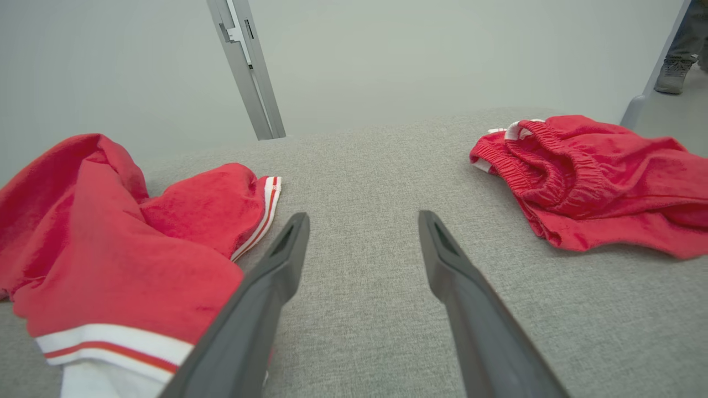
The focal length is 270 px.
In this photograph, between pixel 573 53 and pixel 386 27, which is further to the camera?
pixel 573 53

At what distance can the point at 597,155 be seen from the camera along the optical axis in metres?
0.196

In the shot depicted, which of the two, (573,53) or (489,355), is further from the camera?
(573,53)

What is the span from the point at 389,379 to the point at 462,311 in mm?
99

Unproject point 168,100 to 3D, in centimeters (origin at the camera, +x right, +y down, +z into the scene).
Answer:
(-43.3, -23.5, 63.1)

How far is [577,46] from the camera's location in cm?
61.3

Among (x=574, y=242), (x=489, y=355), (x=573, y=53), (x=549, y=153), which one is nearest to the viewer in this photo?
(x=489, y=355)

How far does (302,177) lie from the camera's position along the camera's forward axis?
0.292 meters

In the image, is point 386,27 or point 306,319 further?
point 386,27

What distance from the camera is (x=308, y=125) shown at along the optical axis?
0.697 m

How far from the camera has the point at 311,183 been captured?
0.281 m

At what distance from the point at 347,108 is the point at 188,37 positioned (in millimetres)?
370

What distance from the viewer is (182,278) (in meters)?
0.146

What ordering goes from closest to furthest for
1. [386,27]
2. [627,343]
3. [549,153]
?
[627,343] < [549,153] < [386,27]

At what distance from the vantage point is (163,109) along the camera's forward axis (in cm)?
64.3

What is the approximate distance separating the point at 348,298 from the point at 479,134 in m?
0.269

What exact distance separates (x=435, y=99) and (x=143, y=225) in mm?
665

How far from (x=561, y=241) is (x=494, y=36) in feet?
1.967

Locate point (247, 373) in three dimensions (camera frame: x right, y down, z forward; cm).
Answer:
(-2.2, 3.7, 5.7)

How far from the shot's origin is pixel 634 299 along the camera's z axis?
158 millimetres

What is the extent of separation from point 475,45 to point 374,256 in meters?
0.620

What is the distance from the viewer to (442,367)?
14.3 centimetres

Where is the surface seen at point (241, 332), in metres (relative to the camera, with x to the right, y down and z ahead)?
(-0.025, 0.030, 0.061)
